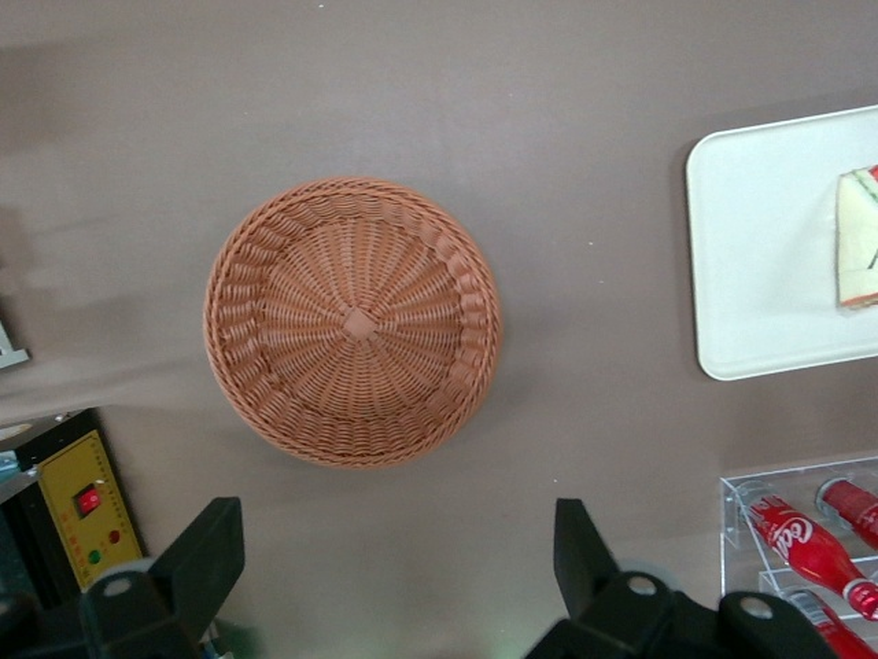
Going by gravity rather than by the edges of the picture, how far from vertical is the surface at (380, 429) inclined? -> About 36 degrees
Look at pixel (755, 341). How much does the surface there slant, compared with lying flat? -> About 0 degrees
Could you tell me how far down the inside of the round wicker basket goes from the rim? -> About 4.4cm
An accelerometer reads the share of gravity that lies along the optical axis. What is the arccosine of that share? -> About 12 degrees
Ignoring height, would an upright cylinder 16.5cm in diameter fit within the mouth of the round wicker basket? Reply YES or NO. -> YES
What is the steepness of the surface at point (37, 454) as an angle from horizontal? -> About 86 degrees
